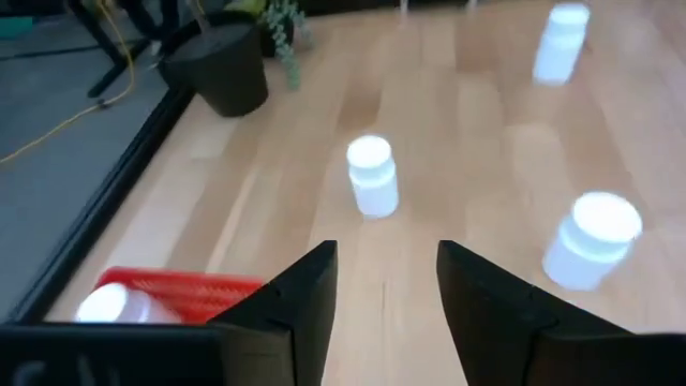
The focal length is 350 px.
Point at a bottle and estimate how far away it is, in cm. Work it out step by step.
Pixel: (370, 159)
Edge pixels: (350, 179), (395, 173)
Apparent span = √((395 - 350)² + (179 - 173)²) = 45 px
Physical span ≈ 3.7 cm
Distance = focal length × physical span / apparent span = 350 × 3.7 / 45 = 28.8 cm
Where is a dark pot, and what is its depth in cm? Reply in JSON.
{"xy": [220, 69], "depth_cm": 39.2}
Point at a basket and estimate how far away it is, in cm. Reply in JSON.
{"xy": [198, 295], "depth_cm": 25.4}
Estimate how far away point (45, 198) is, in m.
1.787
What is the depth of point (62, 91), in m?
2.480
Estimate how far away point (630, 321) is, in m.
0.229
